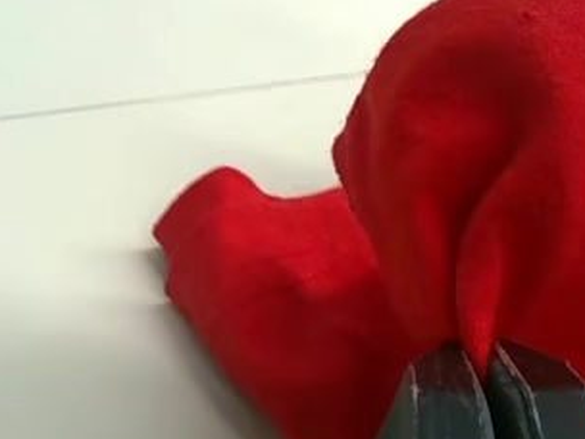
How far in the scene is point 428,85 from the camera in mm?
99

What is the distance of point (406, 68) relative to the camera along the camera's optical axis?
101 millimetres

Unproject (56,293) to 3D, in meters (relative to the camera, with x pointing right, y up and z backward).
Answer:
(-0.047, -0.015, -0.158)

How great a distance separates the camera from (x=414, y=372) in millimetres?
80

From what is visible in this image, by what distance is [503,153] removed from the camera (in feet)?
0.312

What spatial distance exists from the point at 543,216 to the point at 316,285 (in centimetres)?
7.3

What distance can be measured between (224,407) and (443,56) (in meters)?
0.080

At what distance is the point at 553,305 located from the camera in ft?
0.310

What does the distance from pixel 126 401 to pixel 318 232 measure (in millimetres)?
60

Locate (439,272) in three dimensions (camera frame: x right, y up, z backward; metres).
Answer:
(0.019, -0.007, -0.096)

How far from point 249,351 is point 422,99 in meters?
0.068

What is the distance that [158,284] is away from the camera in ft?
0.549

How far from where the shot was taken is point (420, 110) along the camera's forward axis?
0.325ft

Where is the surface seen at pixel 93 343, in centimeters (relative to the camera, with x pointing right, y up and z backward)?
(-3.8, -2.4, -15.1)

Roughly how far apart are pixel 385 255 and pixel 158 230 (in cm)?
8.0

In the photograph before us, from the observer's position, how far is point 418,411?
7.1 cm

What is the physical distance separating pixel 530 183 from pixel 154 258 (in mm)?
103

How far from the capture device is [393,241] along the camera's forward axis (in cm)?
10.2
